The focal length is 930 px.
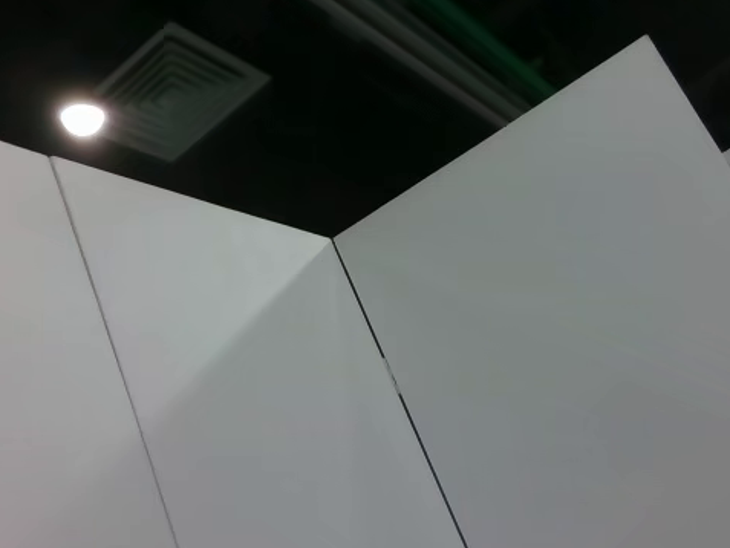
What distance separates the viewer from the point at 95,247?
704mm

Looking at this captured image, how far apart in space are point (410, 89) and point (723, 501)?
2.990 m

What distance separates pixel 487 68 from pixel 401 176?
1.847 feet

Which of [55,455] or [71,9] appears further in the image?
[71,9]

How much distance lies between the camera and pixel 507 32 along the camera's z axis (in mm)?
3867

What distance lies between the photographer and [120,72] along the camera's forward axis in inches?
117.07

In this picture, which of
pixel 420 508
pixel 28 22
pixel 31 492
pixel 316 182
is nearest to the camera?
pixel 31 492

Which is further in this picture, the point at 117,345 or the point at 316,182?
the point at 316,182

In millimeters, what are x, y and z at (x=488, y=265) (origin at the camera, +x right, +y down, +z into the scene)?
(125, -8, 945)

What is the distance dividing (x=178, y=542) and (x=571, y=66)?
378.3 centimetres

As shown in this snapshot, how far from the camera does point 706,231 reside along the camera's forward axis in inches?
33.46

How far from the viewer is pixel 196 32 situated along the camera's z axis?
3.054 meters

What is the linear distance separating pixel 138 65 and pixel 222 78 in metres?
0.312

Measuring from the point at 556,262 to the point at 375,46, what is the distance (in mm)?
2655

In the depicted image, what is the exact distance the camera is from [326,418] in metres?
0.829

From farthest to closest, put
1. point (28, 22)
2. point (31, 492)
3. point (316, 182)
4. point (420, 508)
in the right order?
point (316, 182) > point (28, 22) > point (420, 508) > point (31, 492)

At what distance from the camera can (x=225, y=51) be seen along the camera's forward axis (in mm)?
3147

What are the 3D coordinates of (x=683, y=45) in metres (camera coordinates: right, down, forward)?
(1.373, -0.988, 4.119)

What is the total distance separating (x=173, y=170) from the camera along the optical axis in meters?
3.271

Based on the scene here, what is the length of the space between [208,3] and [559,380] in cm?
245.1

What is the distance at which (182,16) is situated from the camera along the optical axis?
300.1 cm

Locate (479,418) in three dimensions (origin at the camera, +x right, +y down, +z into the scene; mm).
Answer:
(112, 142, 910)

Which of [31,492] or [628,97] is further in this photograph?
[628,97]
